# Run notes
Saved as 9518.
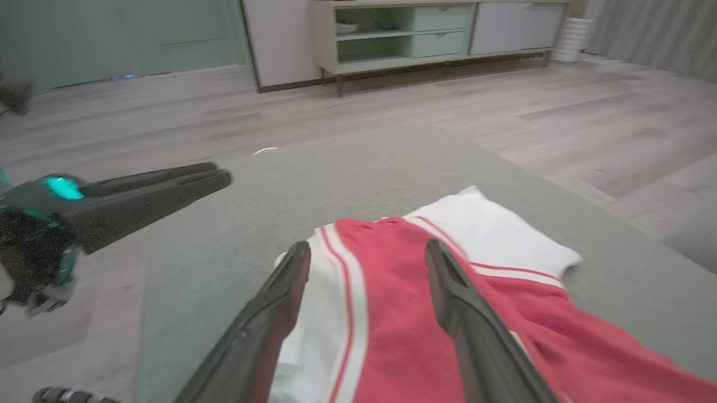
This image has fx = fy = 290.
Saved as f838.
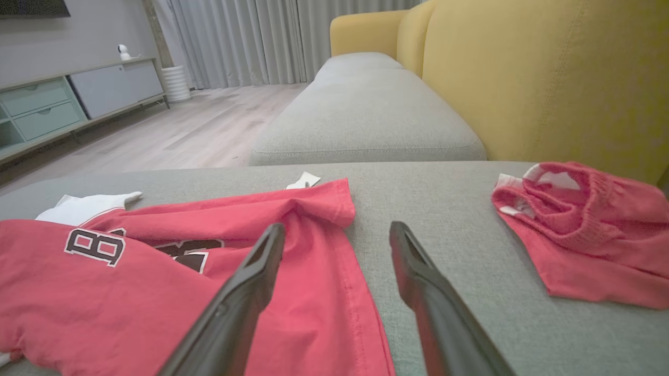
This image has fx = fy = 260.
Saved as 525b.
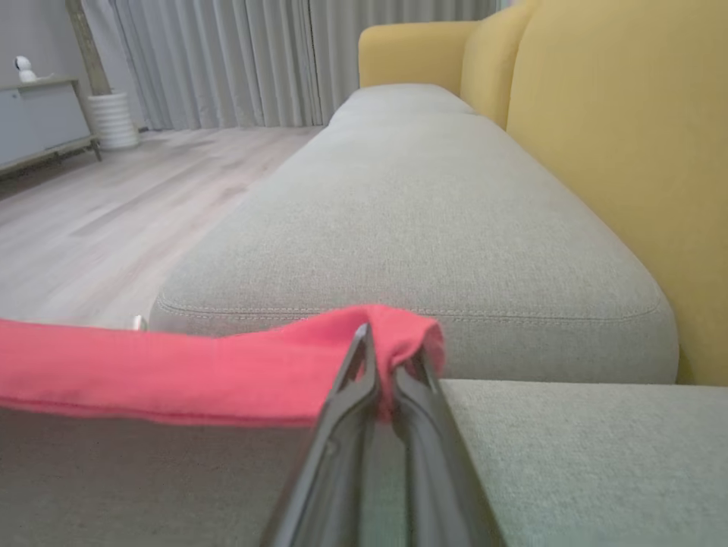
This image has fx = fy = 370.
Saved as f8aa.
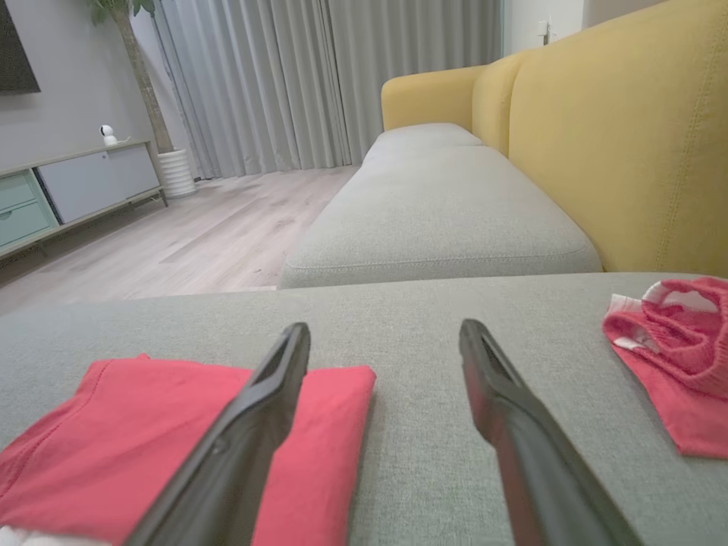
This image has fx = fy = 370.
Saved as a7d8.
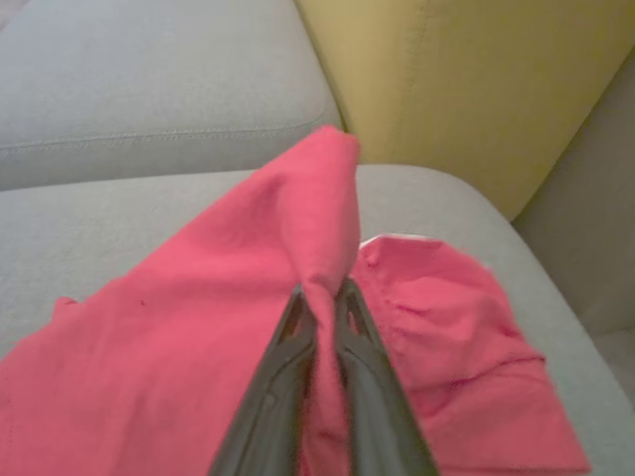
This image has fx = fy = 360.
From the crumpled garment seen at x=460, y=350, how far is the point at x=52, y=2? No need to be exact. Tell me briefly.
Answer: Just about 86 centimeters.
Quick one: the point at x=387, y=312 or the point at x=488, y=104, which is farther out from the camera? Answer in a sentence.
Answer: The farther one is the point at x=488, y=104.
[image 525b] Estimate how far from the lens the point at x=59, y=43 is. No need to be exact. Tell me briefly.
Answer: Roughly 261 centimeters from the viewpoint.
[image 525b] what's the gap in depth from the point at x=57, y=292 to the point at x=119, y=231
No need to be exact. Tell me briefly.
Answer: Something like 38 centimeters.
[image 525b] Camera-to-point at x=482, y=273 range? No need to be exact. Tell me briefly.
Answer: 35 centimeters or so.
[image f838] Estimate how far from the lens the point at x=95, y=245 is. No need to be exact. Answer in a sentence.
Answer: That's 22 centimeters.
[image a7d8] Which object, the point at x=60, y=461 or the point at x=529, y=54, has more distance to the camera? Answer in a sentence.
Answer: It's the point at x=529, y=54.
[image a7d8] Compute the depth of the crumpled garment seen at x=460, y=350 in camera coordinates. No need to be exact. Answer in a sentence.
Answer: The depth is 17 centimeters.
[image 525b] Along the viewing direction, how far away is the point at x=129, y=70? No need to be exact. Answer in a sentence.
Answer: The point at x=129, y=70 sits about 331 centimeters away.
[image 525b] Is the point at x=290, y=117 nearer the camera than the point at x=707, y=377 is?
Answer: No.
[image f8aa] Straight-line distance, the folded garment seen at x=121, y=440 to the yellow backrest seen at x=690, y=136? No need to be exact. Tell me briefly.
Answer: Approximately 66 centimeters.
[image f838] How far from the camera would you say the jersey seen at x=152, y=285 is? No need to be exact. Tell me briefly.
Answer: 18 centimeters.
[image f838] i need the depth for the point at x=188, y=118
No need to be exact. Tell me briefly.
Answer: 235 centimeters, roughly.
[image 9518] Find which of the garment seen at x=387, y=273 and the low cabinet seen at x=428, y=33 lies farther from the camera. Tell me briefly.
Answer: The low cabinet.
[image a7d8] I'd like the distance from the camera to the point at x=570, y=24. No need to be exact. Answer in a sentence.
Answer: I'd estimate 37 centimeters.
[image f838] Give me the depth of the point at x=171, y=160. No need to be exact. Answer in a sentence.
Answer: It's about 150 centimeters away.
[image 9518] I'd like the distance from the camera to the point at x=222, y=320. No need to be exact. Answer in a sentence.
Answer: The camera is 22 centimeters from the point at x=222, y=320.
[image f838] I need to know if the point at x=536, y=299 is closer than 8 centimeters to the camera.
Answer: No.
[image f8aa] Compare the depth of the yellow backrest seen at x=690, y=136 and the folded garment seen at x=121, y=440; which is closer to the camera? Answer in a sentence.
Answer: The nearer one is the folded garment.
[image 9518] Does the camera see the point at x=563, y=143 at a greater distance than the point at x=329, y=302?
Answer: Yes.
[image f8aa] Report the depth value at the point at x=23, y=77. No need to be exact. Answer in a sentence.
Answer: The depth is 221 centimeters.
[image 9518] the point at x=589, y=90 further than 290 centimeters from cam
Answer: No.
